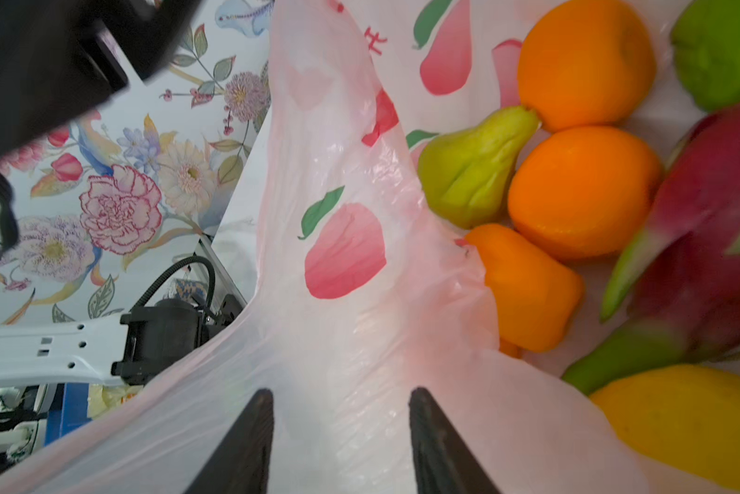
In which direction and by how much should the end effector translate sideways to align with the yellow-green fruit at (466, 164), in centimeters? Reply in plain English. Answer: Maybe 8.8 cm to the right.
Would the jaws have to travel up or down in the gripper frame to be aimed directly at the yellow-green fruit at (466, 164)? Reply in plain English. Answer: It's up in the gripper's frame.
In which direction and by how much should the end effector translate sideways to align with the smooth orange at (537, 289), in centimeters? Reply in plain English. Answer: Maybe 10.8 cm to the right.
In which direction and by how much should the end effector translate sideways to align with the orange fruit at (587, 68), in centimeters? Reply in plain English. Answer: Maybe 14.2 cm to the right.
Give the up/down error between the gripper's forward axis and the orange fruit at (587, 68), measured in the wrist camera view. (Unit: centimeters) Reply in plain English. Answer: It's 8.2 cm up.
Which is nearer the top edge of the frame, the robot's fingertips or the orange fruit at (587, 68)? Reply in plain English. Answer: The orange fruit at (587, 68) is nearer the top of the frame than the robot's fingertips.
